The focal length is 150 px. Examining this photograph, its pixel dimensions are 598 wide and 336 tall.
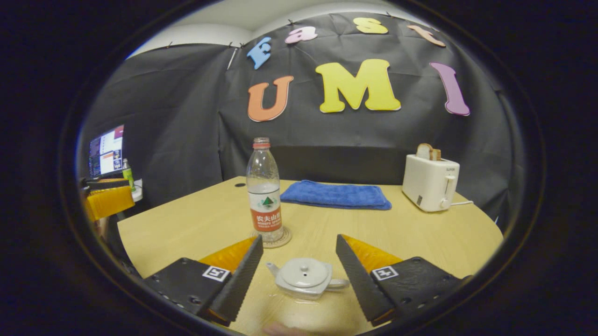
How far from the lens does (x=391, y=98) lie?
47.6cm

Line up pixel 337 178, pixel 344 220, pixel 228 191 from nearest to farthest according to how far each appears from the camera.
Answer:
1. pixel 344 220
2. pixel 228 191
3. pixel 337 178

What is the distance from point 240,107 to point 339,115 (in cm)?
69.1

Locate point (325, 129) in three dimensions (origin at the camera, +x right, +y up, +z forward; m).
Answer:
(0.141, 0.290, 0.689)

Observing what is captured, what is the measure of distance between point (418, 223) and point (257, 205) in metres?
0.40

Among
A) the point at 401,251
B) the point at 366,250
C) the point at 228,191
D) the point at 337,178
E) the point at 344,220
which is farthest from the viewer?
the point at 337,178

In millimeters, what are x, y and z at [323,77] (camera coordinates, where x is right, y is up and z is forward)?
(139, 597, 599)

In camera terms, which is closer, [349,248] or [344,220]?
[349,248]

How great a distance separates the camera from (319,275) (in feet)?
0.46

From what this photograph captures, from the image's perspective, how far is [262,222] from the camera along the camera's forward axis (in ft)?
0.91

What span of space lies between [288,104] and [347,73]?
0.37 m

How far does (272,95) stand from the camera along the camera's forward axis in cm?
77.4

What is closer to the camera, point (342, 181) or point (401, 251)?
point (401, 251)

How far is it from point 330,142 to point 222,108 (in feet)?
2.94

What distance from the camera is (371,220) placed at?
357mm

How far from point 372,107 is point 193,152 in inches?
42.86

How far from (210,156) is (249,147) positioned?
341 mm

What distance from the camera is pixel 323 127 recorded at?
0.69 metres

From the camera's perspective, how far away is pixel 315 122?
0.70m

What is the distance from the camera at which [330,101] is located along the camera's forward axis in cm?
63.2

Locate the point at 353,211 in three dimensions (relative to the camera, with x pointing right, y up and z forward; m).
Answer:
(0.166, -0.096, 0.419)

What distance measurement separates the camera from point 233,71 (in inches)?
33.44

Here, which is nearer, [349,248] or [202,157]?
[349,248]
